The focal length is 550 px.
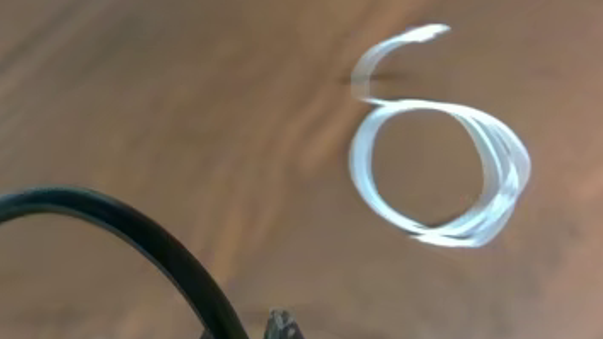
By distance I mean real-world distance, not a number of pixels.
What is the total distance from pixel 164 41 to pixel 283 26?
0.100 metres

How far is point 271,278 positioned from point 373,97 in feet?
0.531

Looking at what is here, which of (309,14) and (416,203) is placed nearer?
(416,203)

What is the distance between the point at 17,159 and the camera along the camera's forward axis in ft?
1.378

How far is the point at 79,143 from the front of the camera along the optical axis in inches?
16.75

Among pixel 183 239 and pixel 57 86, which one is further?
pixel 57 86

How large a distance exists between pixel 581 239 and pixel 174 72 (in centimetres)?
33.2

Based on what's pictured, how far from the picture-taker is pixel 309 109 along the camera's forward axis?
440 millimetres

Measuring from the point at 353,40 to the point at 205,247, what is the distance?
205mm

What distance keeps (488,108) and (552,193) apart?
7.9cm

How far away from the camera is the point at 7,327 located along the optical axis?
387 millimetres

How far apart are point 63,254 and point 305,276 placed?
0.602ft

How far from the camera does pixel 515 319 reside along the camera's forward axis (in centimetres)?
40.6

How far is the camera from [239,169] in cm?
42.6

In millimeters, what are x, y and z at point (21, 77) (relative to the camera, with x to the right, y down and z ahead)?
(-234, -77, 438)

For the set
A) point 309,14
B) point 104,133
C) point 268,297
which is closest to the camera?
point 268,297

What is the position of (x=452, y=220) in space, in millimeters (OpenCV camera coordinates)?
(109, 38, 423)

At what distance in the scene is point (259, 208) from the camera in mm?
419

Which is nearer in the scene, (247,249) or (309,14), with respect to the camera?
(247,249)

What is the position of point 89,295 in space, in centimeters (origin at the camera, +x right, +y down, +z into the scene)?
(-15.8, 9.4, 39.6)

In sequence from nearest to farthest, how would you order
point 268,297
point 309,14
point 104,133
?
point 268,297 < point 104,133 < point 309,14

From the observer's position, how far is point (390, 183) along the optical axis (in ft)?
1.404

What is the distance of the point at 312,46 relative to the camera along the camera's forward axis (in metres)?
0.455
